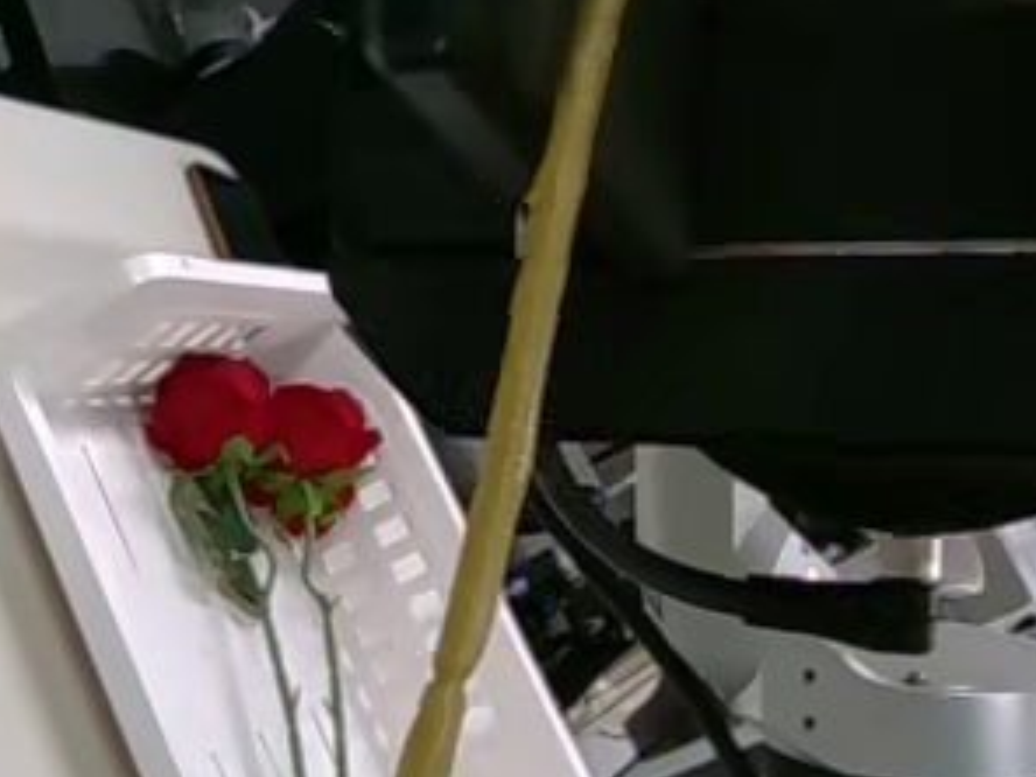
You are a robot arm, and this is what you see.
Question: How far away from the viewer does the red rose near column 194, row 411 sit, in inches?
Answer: 30.8 in

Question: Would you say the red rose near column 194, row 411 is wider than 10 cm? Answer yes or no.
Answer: no

